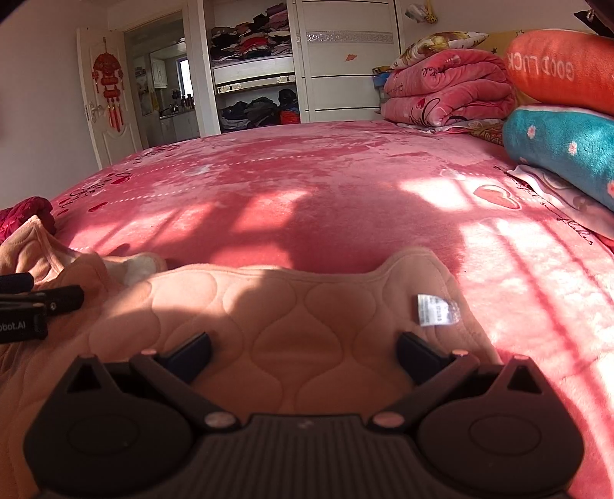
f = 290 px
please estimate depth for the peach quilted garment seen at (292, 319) About 5.8 inches
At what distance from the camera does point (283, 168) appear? About 20.3 inches
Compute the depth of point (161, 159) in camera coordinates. About 36.2 inches
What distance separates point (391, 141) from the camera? About 26.4 inches
